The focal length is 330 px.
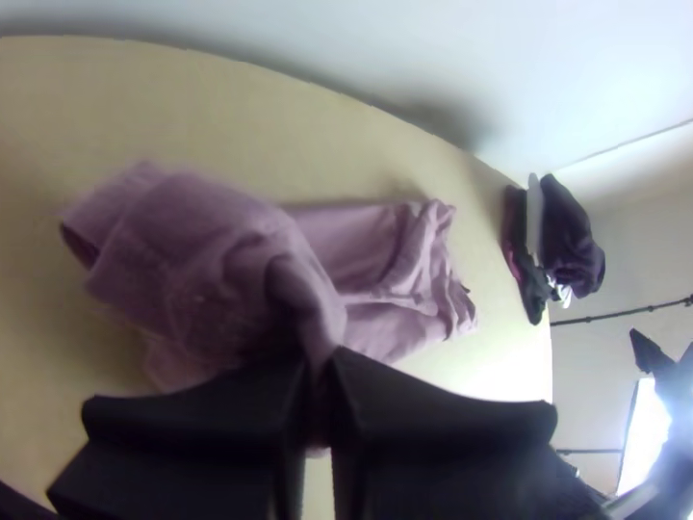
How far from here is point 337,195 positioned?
359 mm

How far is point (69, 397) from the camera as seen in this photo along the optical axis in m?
0.160

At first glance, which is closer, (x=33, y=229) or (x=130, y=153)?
(x=33, y=229)

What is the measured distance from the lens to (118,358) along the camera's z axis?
192 mm

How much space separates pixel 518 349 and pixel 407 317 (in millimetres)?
375

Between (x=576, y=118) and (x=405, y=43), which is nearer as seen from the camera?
(x=405, y=43)

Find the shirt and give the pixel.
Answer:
[215,261]

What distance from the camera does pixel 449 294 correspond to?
0.410 metres

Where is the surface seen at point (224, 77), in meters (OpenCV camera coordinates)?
(-0.126, -0.197, 0.299)

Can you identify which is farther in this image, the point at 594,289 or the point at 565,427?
the point at 565,427

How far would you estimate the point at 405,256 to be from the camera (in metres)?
0.366

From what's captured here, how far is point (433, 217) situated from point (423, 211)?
0.062 ft

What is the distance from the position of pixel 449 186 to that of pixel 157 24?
50.8cm

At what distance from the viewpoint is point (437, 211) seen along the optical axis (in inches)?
16.89

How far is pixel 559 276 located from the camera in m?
0.612

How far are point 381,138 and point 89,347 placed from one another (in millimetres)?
416

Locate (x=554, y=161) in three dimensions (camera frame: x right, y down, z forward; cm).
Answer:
(69.6, -32.5, 91.0)

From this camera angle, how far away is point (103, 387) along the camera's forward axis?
179 millimetres
